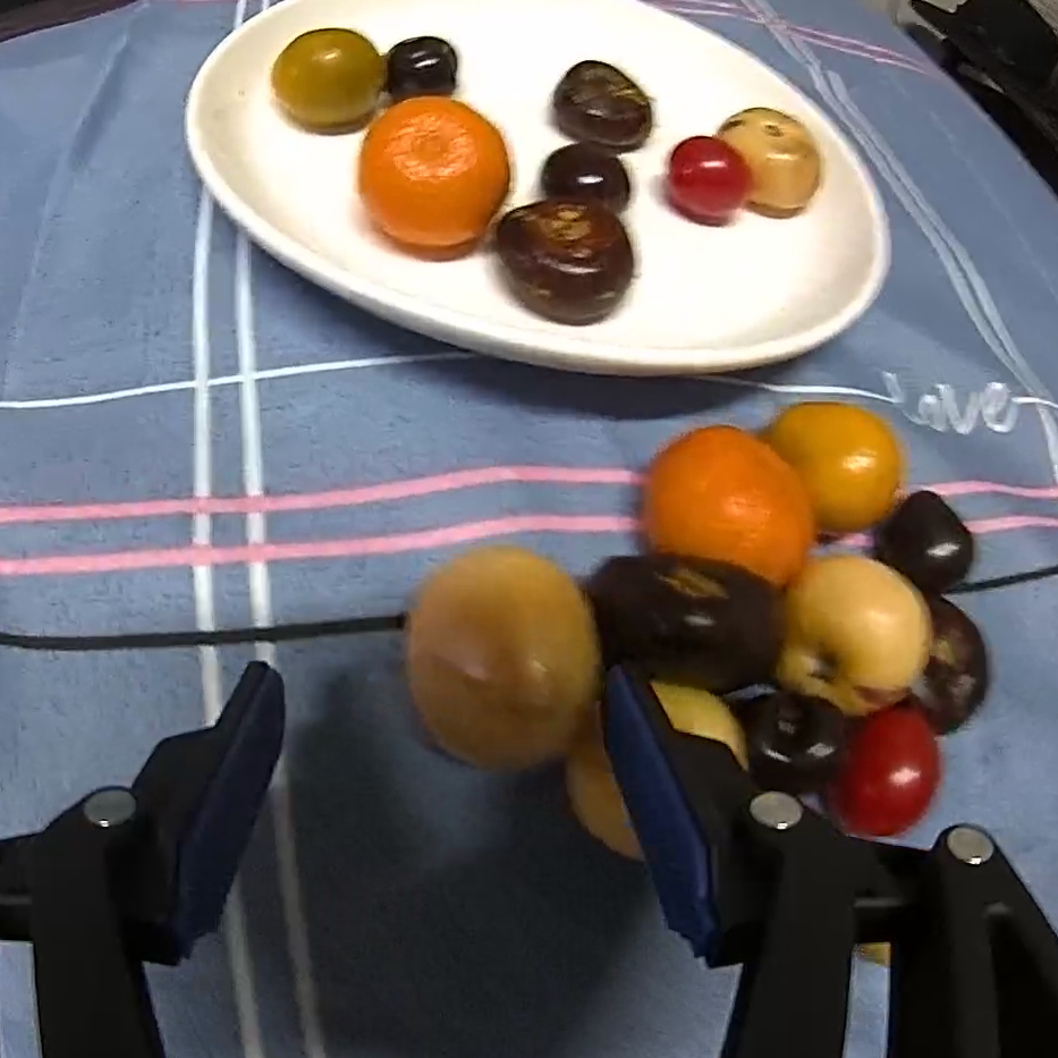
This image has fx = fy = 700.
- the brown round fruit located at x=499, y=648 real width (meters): 0.037
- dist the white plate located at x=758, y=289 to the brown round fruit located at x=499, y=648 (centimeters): 16.6
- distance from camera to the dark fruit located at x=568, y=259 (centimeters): 18.0
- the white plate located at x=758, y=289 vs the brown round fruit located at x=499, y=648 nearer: brown round fruit
